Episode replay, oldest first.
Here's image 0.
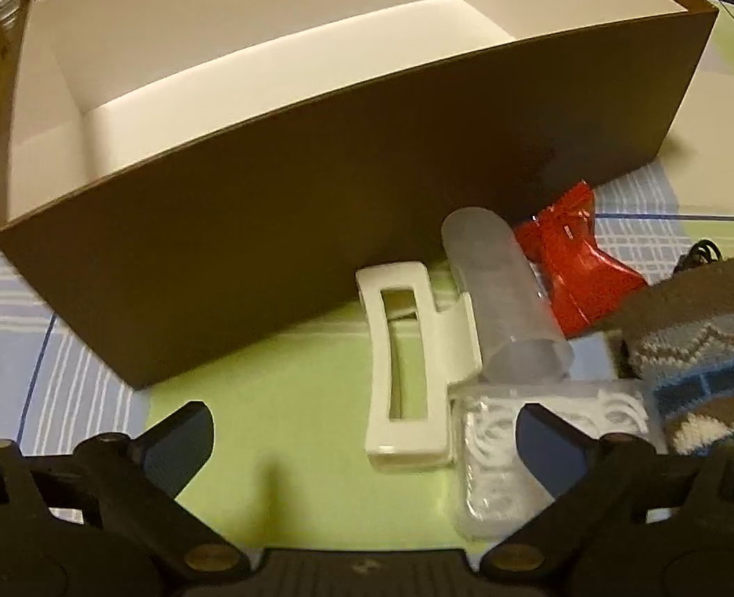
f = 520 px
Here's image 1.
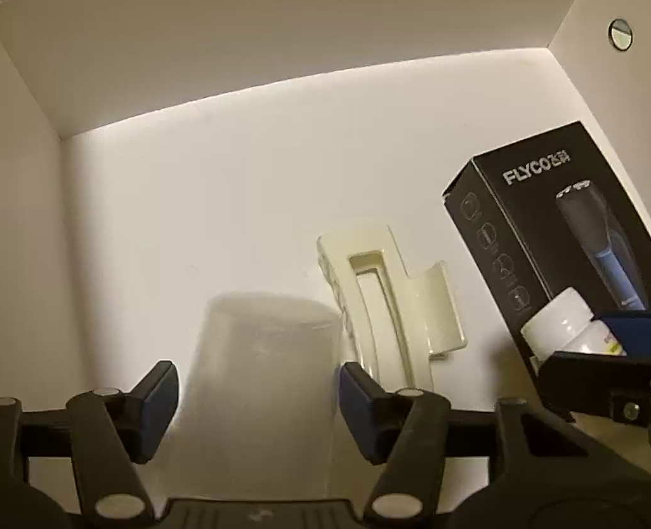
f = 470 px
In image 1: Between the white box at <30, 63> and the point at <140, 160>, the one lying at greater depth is the point at <140, 160>.
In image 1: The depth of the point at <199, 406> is nineteen centimetres.
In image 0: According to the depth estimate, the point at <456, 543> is eighteen centimetres from the camera.
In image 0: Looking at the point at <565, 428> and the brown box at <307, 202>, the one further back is the brown box at <307, 202>.
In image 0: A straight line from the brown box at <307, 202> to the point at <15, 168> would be twelve centimetres long.
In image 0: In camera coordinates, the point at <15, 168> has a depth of sixteen centimetres.
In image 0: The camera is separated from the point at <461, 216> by twenty-two centimetres.
